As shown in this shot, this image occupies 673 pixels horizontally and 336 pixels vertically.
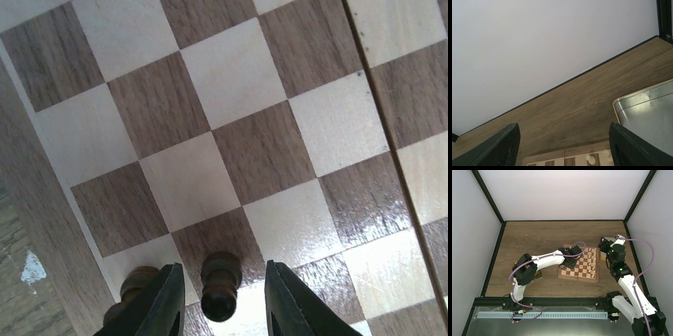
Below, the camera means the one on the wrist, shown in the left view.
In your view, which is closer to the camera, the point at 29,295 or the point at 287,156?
the point at 287,156

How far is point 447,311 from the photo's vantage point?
0.112m

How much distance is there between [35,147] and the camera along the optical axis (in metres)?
0.111

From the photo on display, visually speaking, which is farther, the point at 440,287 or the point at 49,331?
the point at 49,331

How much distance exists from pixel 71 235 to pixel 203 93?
7.6 centimetres

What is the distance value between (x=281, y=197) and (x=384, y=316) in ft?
0.209

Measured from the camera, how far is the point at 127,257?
11.5 centimetres

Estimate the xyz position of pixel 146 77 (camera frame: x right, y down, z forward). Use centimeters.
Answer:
(-2.8, -3.3, 10.7)

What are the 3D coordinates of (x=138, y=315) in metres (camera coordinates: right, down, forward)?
(-0.018, 0.031, 0.060)

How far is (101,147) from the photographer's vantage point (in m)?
0.110

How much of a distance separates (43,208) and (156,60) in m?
0.073

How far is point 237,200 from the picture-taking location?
0.363ft

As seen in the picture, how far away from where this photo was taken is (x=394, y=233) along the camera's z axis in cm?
10.9

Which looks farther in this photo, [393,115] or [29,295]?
[29,295]

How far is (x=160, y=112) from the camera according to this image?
108 millimetres

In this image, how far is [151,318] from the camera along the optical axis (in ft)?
0.196

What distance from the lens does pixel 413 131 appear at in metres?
0.105

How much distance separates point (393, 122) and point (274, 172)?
46 millimetres

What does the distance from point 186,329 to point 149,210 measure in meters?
0.052

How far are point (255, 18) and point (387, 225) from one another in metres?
0.090

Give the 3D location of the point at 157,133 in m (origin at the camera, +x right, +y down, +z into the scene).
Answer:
(-0.025, -0.013, 0.109)
